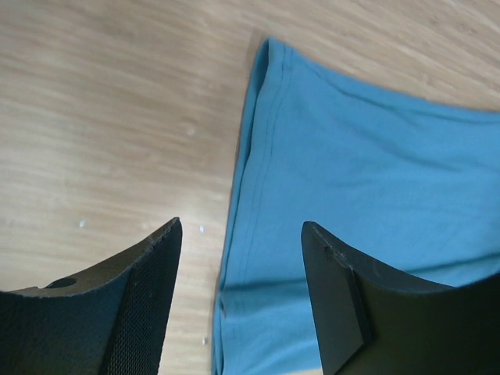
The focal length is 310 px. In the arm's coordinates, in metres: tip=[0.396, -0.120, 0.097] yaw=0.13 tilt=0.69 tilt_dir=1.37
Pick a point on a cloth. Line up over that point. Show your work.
Cloth: pixel (393, 169)
Where the gripper would land: (216, 189)
Gap right in the picture ≈ 0.147 m
Gap up in the picture ≈ 0.008 m
Picture right, in the arm's axes = (cos(yaw), sin(yaw)) = (cos(0.13), sin(0.13)) = (0.992, 0.130)
Picture up, in the arm's axes = (-sin(yaw), cos(yaw)) = (-0.130, 0.992)
Move = gap right × picture right + gap up × picture up = 0.147 × (0.992, 0.130) + 0.008 × (-0.130, 0.992) = (0.145, 0.027) m
New position = tip + move = (0.396, -0.120) + (0.145, 0.027) = (0.541, -0.093) m
Distance to move = √(0.145² + 0.027²) = 0.147 m
Lined up already (within 0.02 m)? 0.147 ≥ 0.02, so no
